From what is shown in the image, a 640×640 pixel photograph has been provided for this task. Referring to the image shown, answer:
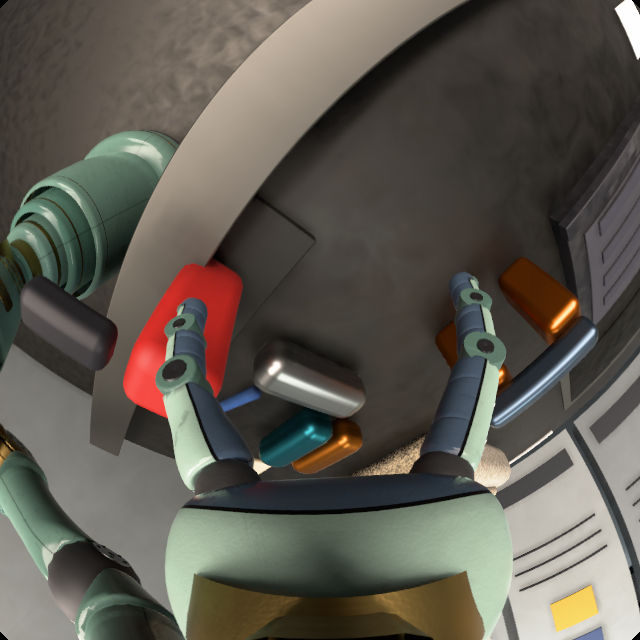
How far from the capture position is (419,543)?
2.1 centimetres

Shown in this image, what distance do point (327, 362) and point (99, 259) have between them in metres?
0.51

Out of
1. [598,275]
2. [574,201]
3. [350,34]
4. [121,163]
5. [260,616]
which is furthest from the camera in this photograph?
[121,163]

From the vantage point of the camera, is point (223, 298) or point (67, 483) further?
point (67, 483)

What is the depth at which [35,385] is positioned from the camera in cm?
102.9

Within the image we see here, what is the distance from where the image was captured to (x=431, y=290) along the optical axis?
0.26 metres

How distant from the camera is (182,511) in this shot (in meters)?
0.03

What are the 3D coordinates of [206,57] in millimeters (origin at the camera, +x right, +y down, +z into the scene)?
(-363, -839, 510)

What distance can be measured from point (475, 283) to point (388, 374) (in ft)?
0.85

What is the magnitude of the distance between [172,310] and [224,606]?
0.444 feet

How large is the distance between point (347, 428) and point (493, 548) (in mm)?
349

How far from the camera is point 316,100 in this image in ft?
0.39

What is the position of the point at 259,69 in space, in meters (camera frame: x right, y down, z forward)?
(-0.034, -0.140, 0.101)

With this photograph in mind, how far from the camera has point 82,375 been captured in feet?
4.06

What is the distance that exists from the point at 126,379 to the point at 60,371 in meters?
2.01

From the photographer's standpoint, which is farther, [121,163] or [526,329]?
[121,163]

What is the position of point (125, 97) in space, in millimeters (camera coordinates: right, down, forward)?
(-669, -765, 521)

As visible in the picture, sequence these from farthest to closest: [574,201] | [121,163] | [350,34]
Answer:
[121,163], [574,201], [350,34]

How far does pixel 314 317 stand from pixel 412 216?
13.0cm

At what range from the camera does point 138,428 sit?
354mm

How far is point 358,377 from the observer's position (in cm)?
29.3

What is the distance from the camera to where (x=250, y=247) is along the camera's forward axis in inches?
7.76

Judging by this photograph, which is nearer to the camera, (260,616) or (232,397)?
(260,616)
